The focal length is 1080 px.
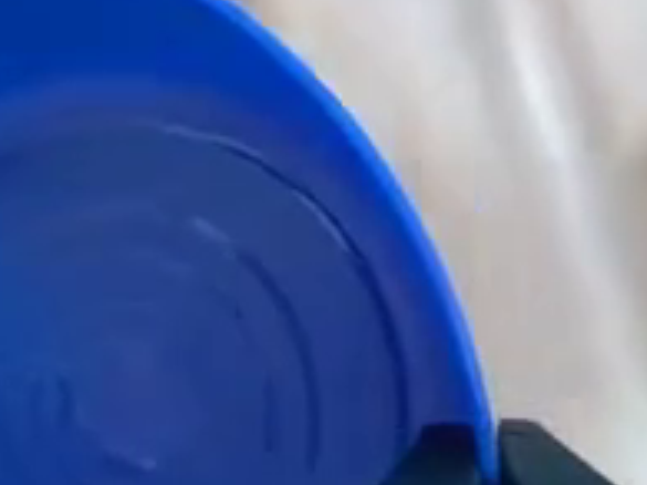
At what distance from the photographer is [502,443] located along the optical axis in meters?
0.097

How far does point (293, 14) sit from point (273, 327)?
11.9 centimetres

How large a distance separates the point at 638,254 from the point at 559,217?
17 millimetres

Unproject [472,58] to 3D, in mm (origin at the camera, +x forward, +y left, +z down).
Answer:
(222, -31, -38)

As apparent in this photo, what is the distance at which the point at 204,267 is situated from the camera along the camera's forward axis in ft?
0.439

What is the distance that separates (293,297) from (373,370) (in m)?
0.013

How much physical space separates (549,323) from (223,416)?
3.97 inches

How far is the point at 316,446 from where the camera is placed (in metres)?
0.132

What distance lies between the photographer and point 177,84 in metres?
0.128

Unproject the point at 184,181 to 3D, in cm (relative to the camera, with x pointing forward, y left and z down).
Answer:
(13.2, 1.7, -0.7)

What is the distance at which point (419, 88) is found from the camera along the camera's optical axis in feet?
0.742

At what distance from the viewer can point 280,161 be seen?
12.8 centimetres

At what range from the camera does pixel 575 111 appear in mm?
216

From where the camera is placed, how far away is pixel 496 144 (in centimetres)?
22.1

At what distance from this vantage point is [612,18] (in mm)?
213

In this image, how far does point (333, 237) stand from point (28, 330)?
43 millimetres

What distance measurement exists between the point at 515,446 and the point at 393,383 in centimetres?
3.3

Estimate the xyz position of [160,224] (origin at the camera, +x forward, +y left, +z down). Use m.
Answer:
(0.134, 0.020, -0.002)
